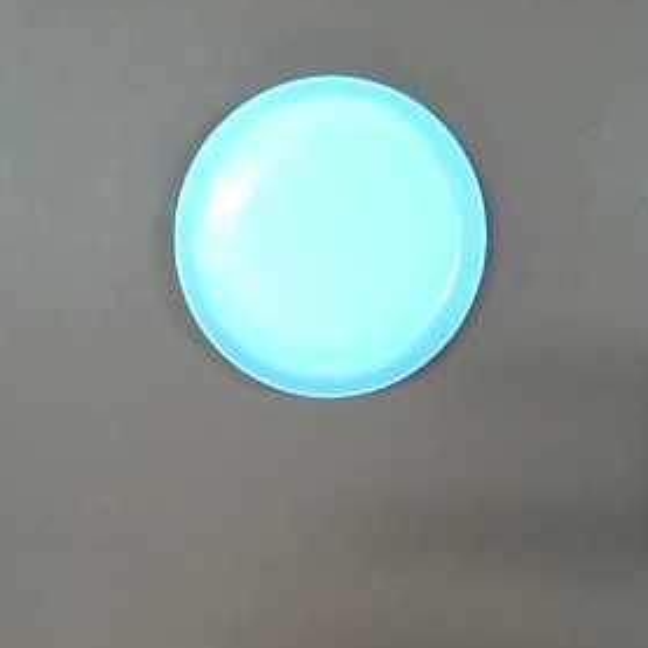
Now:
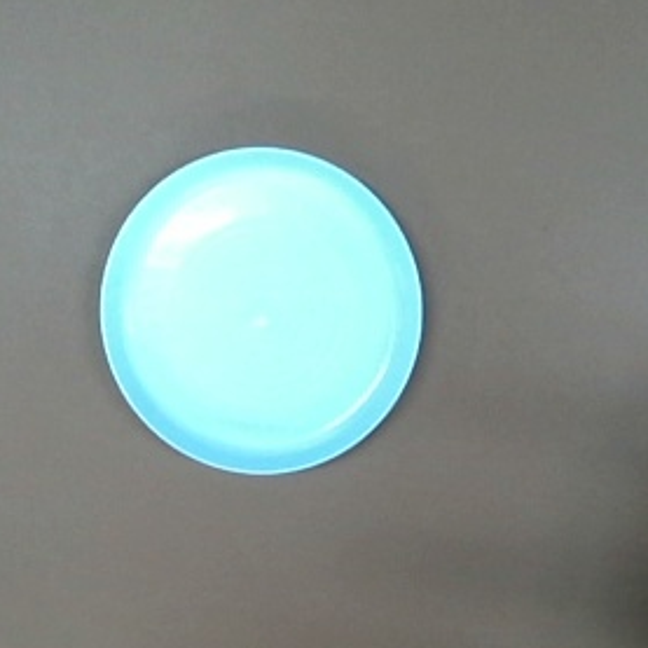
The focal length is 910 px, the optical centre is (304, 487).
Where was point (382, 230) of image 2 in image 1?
[437, 144]
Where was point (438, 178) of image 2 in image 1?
[485, 87]
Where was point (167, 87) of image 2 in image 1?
[213, 32]
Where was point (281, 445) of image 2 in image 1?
[361, 367]
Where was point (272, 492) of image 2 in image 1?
[356, 415]
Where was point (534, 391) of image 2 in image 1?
[600, 284]
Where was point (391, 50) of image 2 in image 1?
out of view
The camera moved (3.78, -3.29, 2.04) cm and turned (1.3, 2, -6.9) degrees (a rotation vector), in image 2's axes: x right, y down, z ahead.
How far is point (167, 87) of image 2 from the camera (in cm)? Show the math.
In image 1: (213, 32)
Lens distortion: small
With the camera's turn undone = (213, 32) rotated by (-1.3, -2, 6.9) degrees = (236, 47)
Shift in x = 236 − 167 = 69 px
Pixels from centre = 236 − 304 = -68 px
Depth = (focal length × move right − pixels from centre × move ahead) ÷ shift = (910 × 3.78 − (-68) × 2.04) ÷ 69 = (3439.8 − (-138.72)) ÷ 69 = 3578.52 ÷ 69 = 51.9 cm
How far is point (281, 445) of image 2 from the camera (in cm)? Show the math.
In image 1: (361, 367)
Lens distortion: small
With the camera's turn undone = (361, 367) rotated by (-1.3, -2, 6.9) degrees = (342, 394)
Shift in x = 342 − 281 = 61 px
Pixels from centre = 342 − 304 = 38 px
Depth = (focal length × move right − pixels from centre × move ahead) ÷ shift = (910 × 3.78 − 38 × 2.04) ÷ 61 = (3439.8 − 77.52) ÷ 61 = 3362.28 ÷ 61 = 55.1 cm
